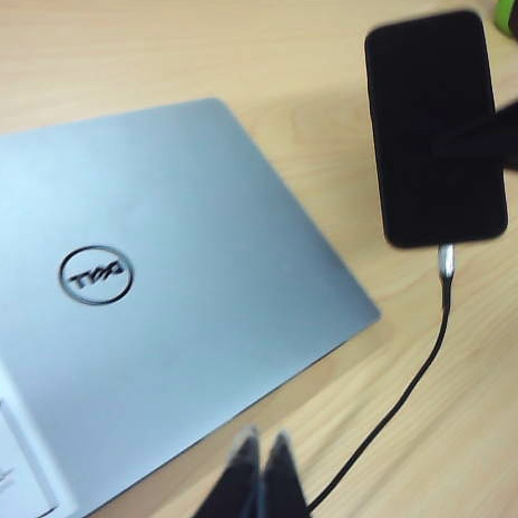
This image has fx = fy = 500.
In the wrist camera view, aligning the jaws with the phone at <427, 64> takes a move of 82 millimetres right and 25 millimetres up.
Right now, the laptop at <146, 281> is 236 millimetres from the gripper tips.
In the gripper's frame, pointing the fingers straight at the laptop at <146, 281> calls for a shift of 95 millimetres left and 87 millimetres down.
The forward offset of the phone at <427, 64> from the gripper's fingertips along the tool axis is 293 millimetres.
